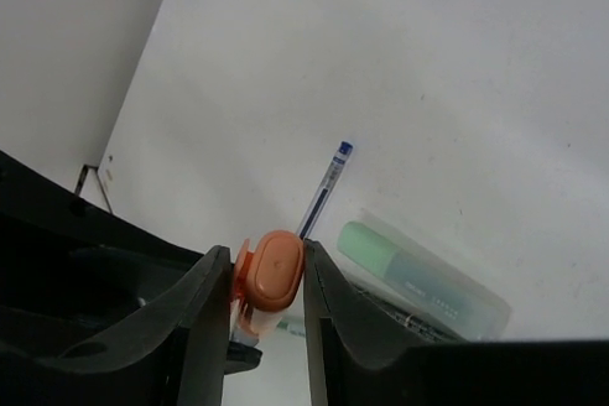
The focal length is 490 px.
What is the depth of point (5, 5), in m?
0.609
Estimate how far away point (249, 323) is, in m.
0.150
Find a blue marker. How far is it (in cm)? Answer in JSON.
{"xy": [337, 166], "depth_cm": 36.3}
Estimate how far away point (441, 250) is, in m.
0.291
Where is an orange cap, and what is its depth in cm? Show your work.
Position in the image: (267, 274)
Opposite edges: (257, 308), (279, 231)
Apparent size = √((279 − 257)² + (308 − 231)²) = 80 px
True size ≈ 2.2 cm
Distance from the camera = focal length × true size ÷ apparent size = 490 × 2.2 ÷ 80 = 13.5 cm
